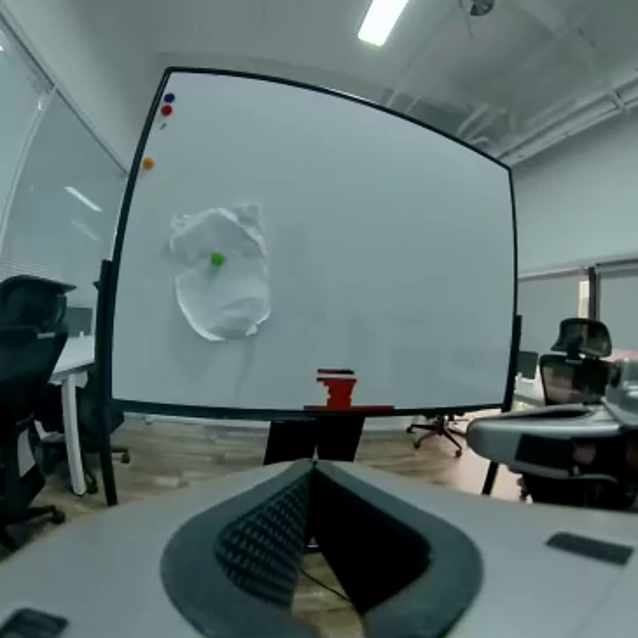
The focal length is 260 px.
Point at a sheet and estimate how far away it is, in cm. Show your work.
Pixel: (221, 273)
Endpoints: (174, 286), (268, 264)
Apparent span = sqrt((268 - 174)^2 + (286 - 264)^2) = 97 px
True span ≈ 21.6 cm
Distance = focal length * true span / apparent span = 260 * 21.6 / 97 = 57.9 cm
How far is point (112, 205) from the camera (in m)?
2.241
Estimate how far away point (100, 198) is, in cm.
204.9
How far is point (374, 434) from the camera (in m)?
2.628
